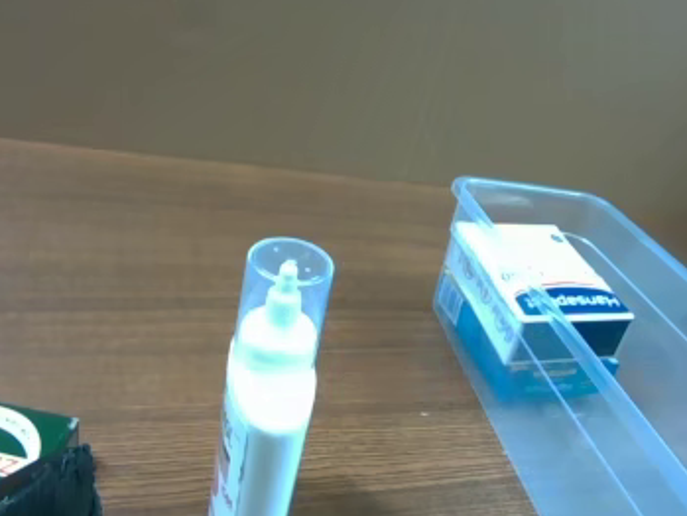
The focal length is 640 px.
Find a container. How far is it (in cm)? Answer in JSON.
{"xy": [615, 450], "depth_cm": 27.2}
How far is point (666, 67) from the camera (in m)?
0.689
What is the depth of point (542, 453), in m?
0.328
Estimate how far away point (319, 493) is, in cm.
30.8
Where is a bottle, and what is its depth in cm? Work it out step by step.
Pixel: (270, 383)
Opposite edges: (225, 403), (309, 415)
Span in the image = sqrt((309 - 225)^2 + (415 - 403)^2) = 85 px
Physical span ≈ 2.9 cm
Distance = focal length * physical span / span in the image = 640 * 2.9 / 85 = 21.8 cm
